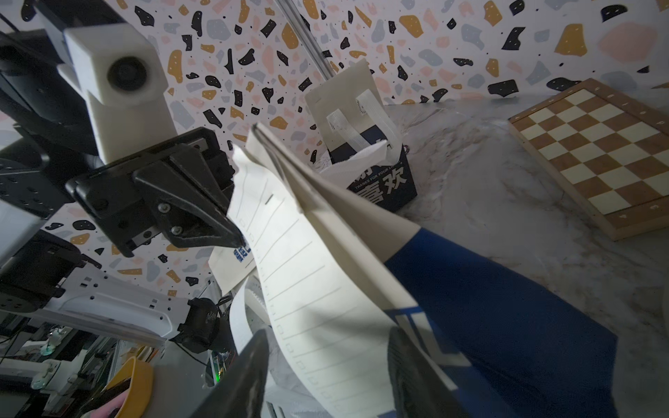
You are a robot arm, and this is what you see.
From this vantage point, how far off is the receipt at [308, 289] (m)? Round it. 0.10 m
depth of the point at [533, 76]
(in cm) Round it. 46 cm
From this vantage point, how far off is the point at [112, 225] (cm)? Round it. 16 cm
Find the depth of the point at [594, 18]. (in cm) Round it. 35 cm
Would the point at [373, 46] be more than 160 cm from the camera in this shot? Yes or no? No
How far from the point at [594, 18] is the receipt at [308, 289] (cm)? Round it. 56 cm
